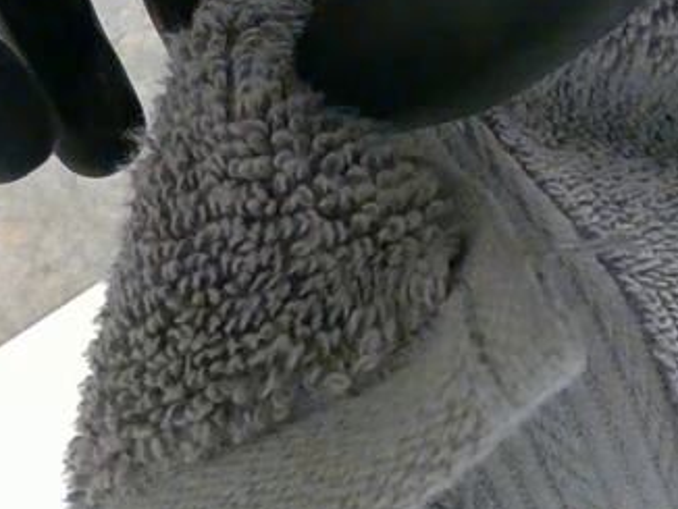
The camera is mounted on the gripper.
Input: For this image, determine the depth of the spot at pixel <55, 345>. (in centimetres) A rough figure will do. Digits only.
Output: 53
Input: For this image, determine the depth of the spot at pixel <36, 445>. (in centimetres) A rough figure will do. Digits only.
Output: 45
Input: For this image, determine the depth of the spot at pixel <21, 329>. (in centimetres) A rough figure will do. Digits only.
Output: 57
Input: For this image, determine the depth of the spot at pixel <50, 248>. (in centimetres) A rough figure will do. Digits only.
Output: 57
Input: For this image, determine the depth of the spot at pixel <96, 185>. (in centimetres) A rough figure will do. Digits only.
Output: 57
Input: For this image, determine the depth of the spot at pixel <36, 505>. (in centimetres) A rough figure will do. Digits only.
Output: 41
